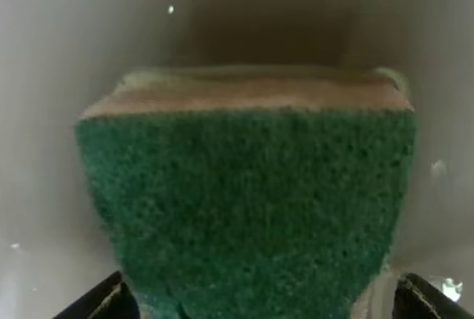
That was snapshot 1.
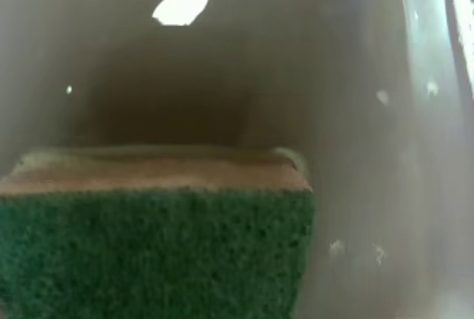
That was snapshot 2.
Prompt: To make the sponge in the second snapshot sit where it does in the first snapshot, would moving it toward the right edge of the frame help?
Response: yes

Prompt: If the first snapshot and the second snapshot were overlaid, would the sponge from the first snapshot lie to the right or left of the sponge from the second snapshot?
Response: right

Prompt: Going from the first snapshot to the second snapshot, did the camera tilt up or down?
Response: up

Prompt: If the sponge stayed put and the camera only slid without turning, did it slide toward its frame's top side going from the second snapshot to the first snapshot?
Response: no

